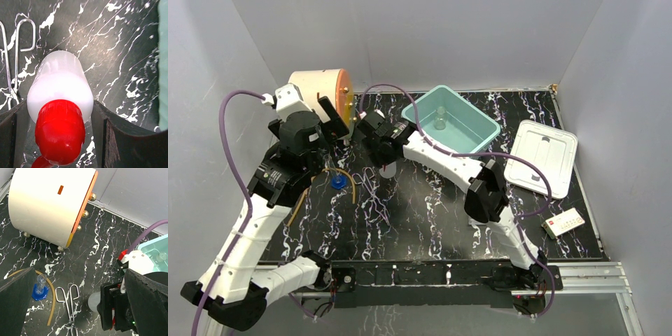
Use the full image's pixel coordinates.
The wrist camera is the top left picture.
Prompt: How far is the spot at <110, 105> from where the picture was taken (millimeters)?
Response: I'd estimate 290 millimeters.

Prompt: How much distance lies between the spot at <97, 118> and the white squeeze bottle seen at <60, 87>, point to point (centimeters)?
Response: Somewhere around 3.8 centimeters.

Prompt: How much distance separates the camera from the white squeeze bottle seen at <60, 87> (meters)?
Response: Roughly 0.116 meters from the viewpoint.

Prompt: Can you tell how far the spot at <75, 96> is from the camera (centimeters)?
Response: Maybe 11.7 centimeters.

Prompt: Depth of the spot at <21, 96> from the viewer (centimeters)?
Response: Approximately 26.0 centimeters.

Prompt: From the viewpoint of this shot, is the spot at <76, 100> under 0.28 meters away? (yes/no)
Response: Yes

